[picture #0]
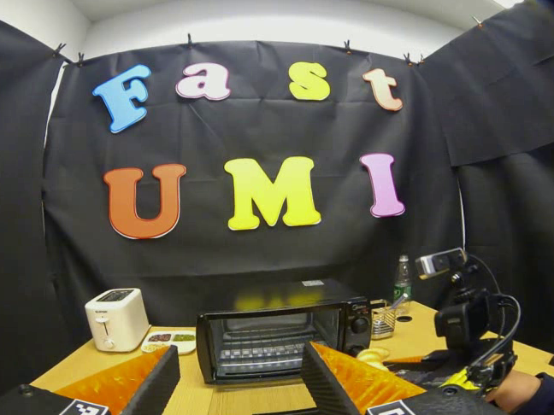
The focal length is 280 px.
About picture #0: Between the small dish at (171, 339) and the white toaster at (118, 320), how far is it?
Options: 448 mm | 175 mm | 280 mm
175 mm

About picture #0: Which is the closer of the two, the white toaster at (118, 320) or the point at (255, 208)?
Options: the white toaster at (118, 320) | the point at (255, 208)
the white toaster at (118, 320)

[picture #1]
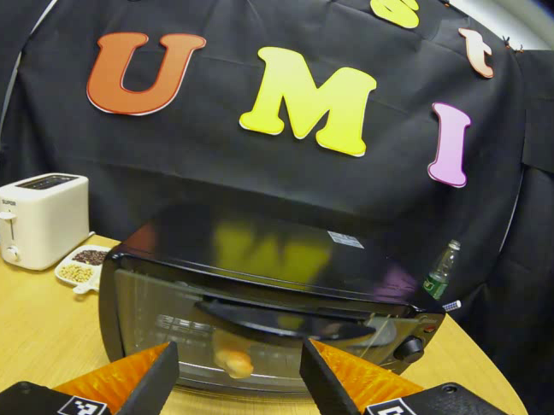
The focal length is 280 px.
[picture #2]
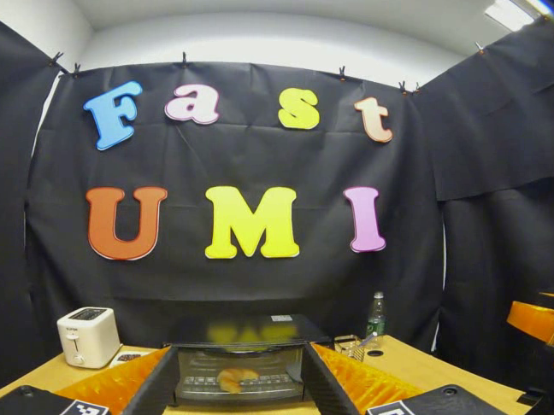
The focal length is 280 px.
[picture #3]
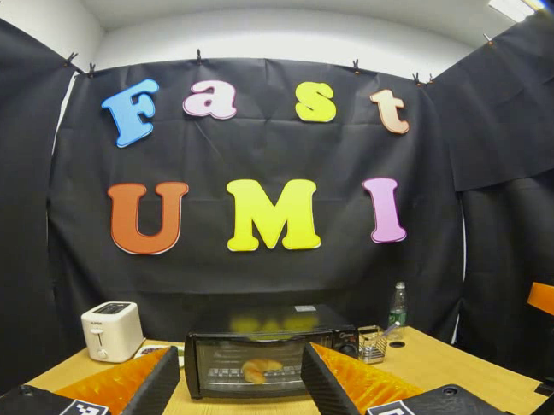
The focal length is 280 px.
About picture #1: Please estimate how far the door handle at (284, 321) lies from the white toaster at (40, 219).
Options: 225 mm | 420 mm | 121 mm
420 mm

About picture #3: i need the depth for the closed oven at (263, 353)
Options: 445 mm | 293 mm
445 mm

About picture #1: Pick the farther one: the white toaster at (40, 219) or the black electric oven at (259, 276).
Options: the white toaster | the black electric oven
the white toaster

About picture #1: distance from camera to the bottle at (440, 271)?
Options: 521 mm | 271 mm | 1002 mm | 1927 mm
521 mm

